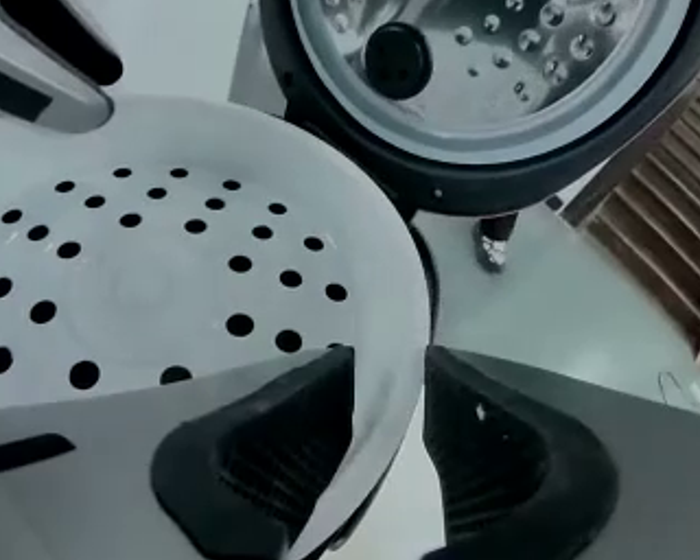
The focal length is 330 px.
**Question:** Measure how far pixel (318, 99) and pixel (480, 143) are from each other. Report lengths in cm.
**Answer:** roughly 11.3cm

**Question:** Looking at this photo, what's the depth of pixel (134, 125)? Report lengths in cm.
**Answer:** Somewhere near 15.9cm.

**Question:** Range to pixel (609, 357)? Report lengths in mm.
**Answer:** I'd say 1309mm.

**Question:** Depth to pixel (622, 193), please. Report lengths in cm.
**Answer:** Estimated at 178.2cm.

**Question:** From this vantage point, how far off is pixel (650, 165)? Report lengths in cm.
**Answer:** Somewhere near 177.3cm.

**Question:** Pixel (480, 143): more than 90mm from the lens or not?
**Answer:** Yes.

